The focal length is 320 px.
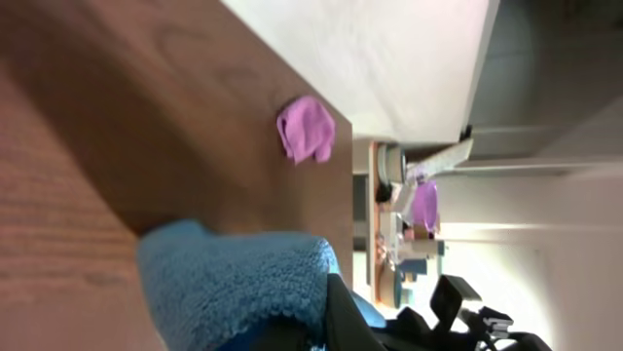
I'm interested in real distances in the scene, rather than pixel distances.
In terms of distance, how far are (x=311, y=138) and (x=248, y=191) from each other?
8.41 inches

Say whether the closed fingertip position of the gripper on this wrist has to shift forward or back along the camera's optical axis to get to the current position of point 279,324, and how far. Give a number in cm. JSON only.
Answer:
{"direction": "back", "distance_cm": 3.2}

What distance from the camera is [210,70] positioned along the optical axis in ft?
1.347

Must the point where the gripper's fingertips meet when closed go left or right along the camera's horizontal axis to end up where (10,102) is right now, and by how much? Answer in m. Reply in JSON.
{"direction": "left", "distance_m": 0.208}

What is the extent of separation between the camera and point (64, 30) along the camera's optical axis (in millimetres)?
248

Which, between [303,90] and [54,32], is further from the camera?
[303,90]

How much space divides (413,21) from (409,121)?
23.89 inches

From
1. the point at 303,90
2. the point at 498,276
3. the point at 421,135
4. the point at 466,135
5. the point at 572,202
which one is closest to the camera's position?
the point at 303,90

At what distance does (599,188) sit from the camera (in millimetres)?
2400

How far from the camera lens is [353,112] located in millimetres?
989

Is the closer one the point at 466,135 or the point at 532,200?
the point at 466,135

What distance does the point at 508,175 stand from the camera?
2.699m

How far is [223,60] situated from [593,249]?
121.53 inches

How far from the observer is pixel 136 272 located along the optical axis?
302mm

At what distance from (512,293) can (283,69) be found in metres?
2.917

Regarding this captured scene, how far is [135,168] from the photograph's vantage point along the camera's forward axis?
0.305 metres

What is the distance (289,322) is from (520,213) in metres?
3.127

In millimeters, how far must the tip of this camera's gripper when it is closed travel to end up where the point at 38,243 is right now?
241

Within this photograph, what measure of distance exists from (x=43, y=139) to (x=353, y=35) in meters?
0.500

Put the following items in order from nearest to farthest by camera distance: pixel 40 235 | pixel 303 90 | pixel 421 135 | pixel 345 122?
1. pixel 40 235
2. pixel 303 90
3. pixel 345 122
4. pixel 421 135

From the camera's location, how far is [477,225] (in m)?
2.798

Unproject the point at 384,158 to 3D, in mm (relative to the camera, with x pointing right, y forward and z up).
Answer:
(317, 1412, 79)

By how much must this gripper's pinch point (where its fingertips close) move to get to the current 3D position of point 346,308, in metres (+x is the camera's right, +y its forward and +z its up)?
(0.008, -0.026, 0.005)

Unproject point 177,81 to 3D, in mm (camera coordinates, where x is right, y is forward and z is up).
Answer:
(-154, 356, 107)

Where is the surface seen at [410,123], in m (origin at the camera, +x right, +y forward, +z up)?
(0.353, 1.156, 0.193)

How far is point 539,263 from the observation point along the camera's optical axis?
8.397ft

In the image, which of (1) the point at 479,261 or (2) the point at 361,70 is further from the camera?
(1) the point at 479,261
